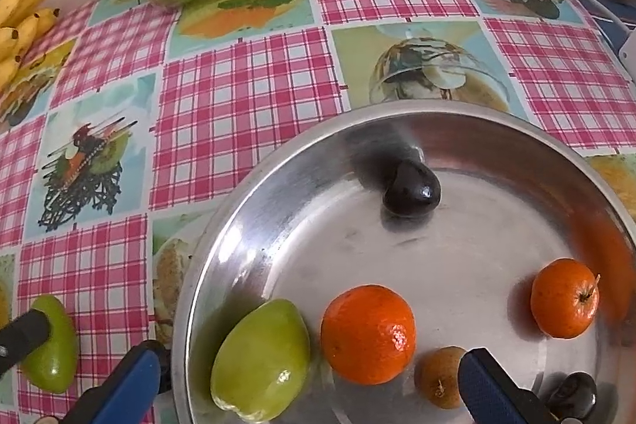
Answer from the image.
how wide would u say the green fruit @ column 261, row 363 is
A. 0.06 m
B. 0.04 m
B
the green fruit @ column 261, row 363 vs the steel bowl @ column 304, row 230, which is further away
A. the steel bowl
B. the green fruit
A
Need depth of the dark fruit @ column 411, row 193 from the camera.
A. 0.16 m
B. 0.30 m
A
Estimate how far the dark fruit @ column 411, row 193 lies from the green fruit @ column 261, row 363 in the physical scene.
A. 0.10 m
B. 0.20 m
A
